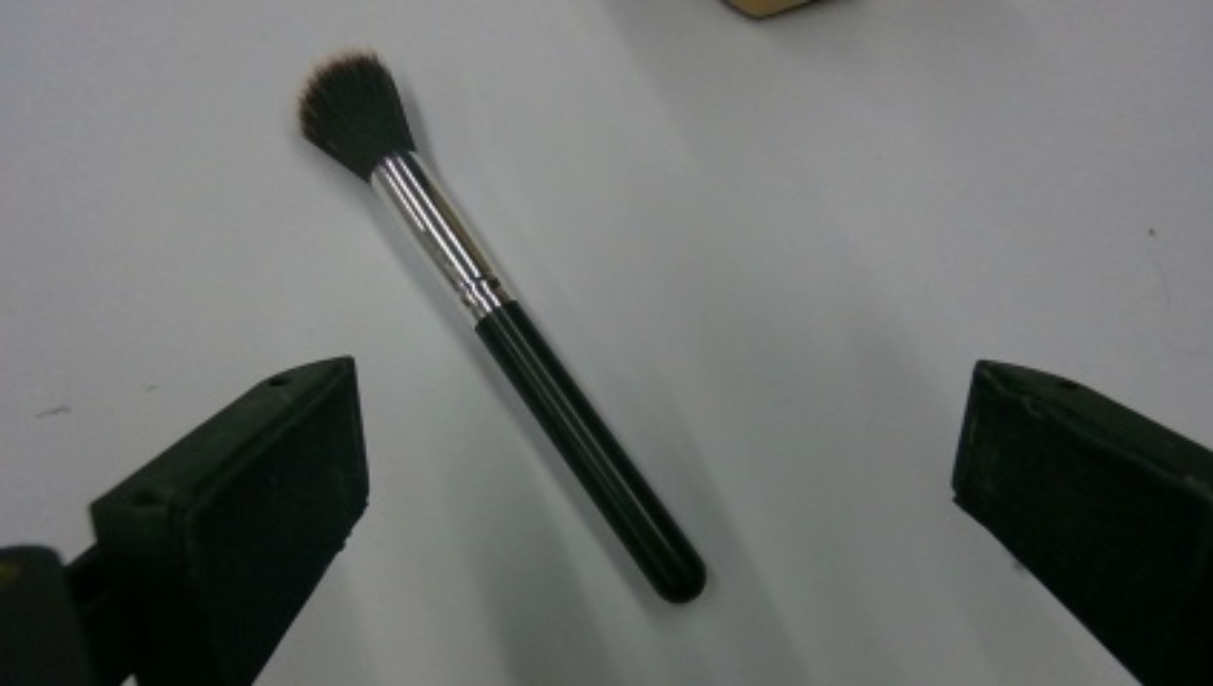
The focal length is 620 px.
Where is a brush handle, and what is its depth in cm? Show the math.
Position in the image: (645, 530)
Opposite edges: (496, 312), (693, 596)
Apparent size = √((693 - 496)² + (596 - 312)²) = 346 px
Actual size ≈ 7.3 cm
Depth = focal length × actual size / apparent size = 620 × 7.3 / 346 = 13.1 cm
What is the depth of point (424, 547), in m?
0.133
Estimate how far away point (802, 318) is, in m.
0.158
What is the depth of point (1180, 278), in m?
0.173
